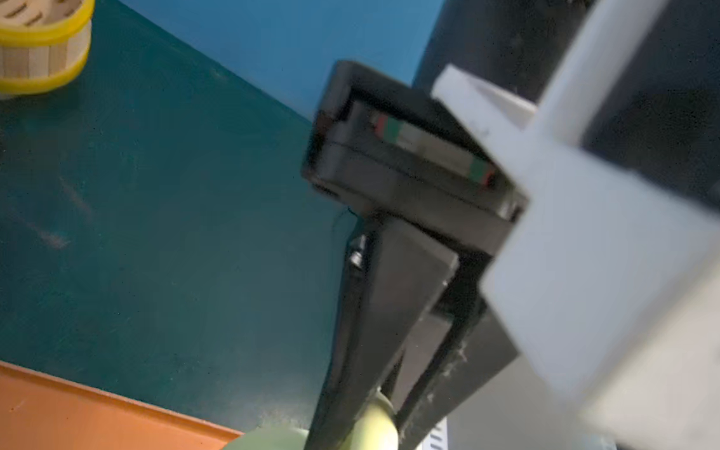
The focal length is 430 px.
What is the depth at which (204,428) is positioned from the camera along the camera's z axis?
337mm

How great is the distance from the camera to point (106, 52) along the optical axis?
47.8cm

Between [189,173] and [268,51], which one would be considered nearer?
[189,173]

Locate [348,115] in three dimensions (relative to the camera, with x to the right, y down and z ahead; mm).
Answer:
(-4, -26, 115)

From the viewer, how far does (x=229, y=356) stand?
0.39 metres

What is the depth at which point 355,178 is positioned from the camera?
11.1 cm

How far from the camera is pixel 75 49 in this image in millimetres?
378

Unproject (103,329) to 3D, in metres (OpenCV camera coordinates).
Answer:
(-0.217, 0.083, 0.330)

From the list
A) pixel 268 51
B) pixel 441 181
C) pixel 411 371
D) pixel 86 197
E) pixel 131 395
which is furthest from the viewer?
pixel 268 51

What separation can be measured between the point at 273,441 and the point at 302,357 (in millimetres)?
299

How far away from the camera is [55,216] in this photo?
35.3cm

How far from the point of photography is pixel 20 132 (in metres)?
0.37

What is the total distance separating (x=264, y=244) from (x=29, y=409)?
0.26 meters

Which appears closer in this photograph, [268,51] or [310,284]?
[310,284]

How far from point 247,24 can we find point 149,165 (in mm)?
255

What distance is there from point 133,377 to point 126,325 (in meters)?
0.04

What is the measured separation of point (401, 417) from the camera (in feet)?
0.45

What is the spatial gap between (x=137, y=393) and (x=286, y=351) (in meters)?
0.15

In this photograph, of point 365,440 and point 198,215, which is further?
point 198,215

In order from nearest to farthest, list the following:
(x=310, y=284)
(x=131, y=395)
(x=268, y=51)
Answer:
1. (x=131, y=395)
2. (x=310, y=284)
3. (x=268, y=51)

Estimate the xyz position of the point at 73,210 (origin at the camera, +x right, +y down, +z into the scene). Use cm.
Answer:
(-26.3, -1.2, 36.6)

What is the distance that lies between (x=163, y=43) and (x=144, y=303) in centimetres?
33.3

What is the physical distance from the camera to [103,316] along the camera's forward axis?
0.34 m
